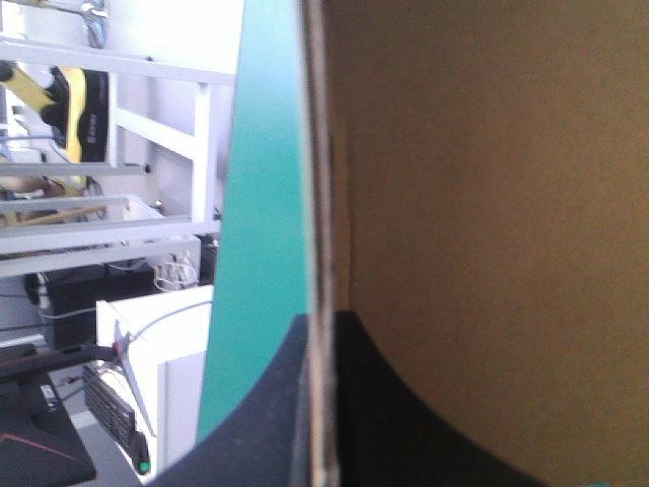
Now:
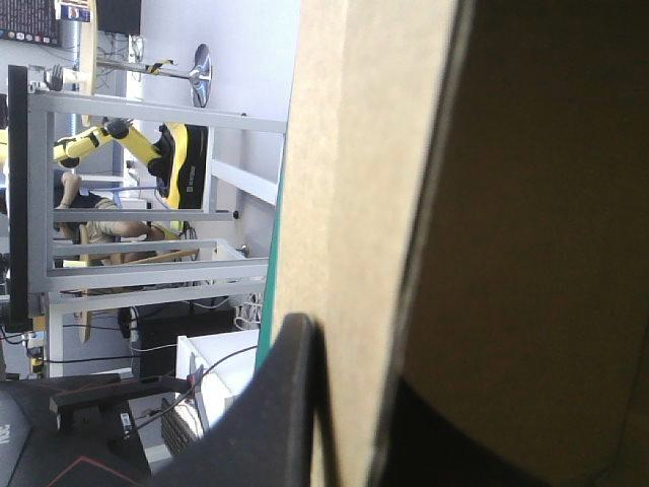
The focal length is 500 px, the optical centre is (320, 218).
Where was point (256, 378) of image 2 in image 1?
on the gripper
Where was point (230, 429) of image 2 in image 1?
on the gripper
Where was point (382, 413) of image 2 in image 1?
on the gripper
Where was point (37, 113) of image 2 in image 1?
out of view
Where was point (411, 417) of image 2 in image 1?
on the gripper
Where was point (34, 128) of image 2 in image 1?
out of view
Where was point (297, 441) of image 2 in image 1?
on the gripper
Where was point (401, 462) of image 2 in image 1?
on the gripper
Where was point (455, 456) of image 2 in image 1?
on the gripper
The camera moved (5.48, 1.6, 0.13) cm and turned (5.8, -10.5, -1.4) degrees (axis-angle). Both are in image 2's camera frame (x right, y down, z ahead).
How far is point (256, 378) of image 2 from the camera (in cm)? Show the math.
Same point in image 1: it moves with the camera, so can't triangulate
Depth ≈ 8.7 cm
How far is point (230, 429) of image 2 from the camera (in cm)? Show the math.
Same point in image 1: it moves with the camera, so can't triangulate
Depth ≈ 7.2 cm
